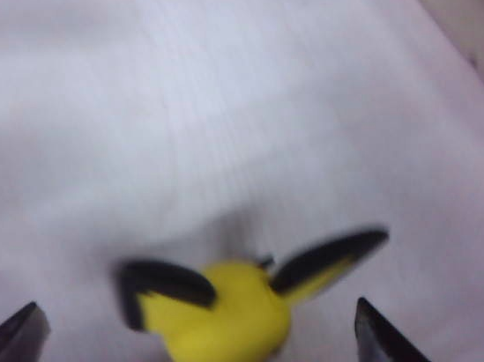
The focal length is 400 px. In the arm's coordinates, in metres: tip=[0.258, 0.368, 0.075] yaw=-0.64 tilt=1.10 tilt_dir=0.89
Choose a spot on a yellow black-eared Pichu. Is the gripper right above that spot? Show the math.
Yellow black-eared Pichu: pixel (227, 313)
Where the gripper would land: (202, 305)
Offset right in the image ≈ 0.006 m
Offset up in the image ≈ -0.002 m
Image right, in the arm's axes = (cos(yaw), sin(yaw)) = (cos(-0.64), sin(-0.64)) = (0.802, -0.597)
Image up, in the arm's axes = (-sin(yaw), cos(yaw)) = (0.597, 0.802)
Move = offset right × image right + offset up × image up = 0.006 × (0.802, -0.597) + (-0.002) × (0.597, 0.802) = (0.004, -0.005) m
New position = tip + move = (0.258, 0.368) + (0.004, -0.005) = (0.262, 0.363) m
Distance to move = √(0.004² + (-0.005)²) = 0.006 m
Lined up (within 0.02 m)? 0.006 < 0.02, so yes
